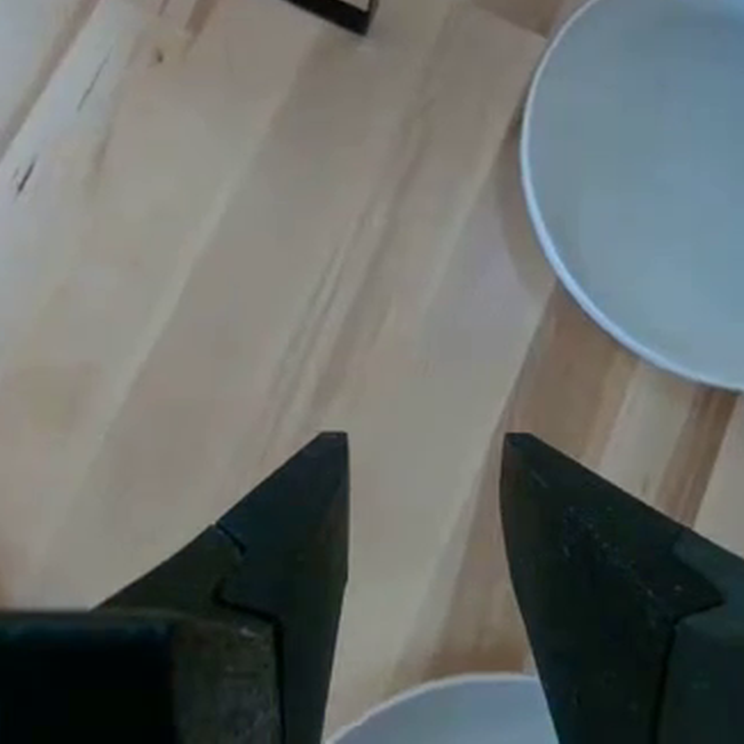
what correction lines the end effector up with the white plate located at [740, 159]? horizontal and vertical
Answer in cm. Just the number. Use signs: + is right and up.
15.3, 1.9
What's the forward offset of the white plate located at [740, 159] from the fingertips along the tool axis? Answer in cm. Just the number.
23.5
